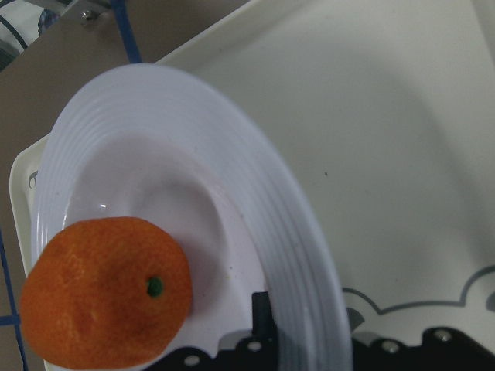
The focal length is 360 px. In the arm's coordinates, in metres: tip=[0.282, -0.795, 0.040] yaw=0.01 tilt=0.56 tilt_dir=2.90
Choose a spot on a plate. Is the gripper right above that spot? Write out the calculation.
Plate: at (148, 144)
Where the gripper would land: (308, 293)
Error right in the image ≈ -0.073 m
Error up in the image ≈ 0.082 m
Image right, in the arm's axes = (cos(yaw), sin(yaw)) = (cos(0.01), sin(0.01)) = (1.000, 0.010)
Image up, in the arm's axes = (-sin(yaw), cos(yaw)) = (-0.010, 1.000)
Move = error right × image right + error up × image up = -0.073 × (1.000, 0.010) + 0.082 × (-0.010, 1.000) = (-0.074, 0.081) m
New position = tip + move = (0.282, -0.795) + (-0.074, 0.081) = (0.208, -0.714) m
Distance to move = √((-0.074)² + 0.081²) = 0.110 m
Lined up (within 0.02 m)? 0.110 ≥ 0.02, so no
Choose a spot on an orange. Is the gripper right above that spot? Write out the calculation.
Orange: at (107, 294)
Where the gripper would land: (308, 293)
Error right in the image ≈ -0.100 m
Error up in the image ≈ -0.001 m
Image right, in the arm's axes = (cos(yaw), sin(yaw)) = (cos(0.01), sin(0.01)) = (1.000, 0.010)
Image up, in the arm's axes = (-sin(yaw), cos(yaw)) = (-0.010, 1.000)
Move = error right × image right + error up × image up = -0.100 × (1.000, 0.010) + (-0.001) × (-0.010, 1.000) = (-0.100, -0.002) m
New position = tip + move = (0.282, -0.795) + (-0.100, -0.002) = (0.182, -0.797) m
Distance to move = √((-0.100)² + (-0.002)²) = 0.100 m
Lined up (within 0.02 m)? 0.100 ≥ 0.02, so no
